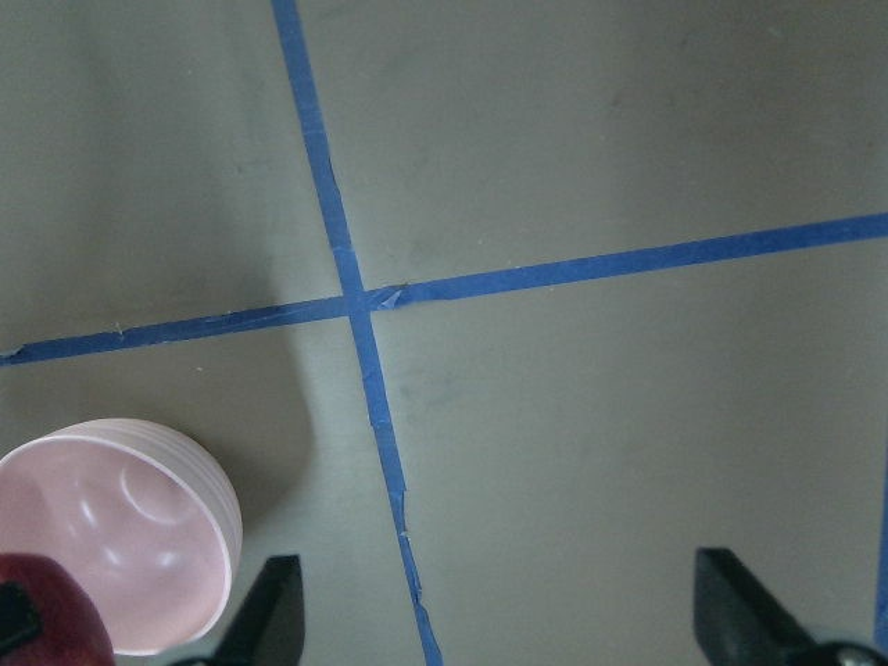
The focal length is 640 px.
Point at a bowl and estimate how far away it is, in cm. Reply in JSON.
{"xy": [118, 498], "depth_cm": 34.7}
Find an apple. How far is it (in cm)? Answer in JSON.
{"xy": [72, 638], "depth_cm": 22.3}
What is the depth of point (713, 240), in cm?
27.0
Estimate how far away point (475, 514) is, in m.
0.33
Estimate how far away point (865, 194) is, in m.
0.26
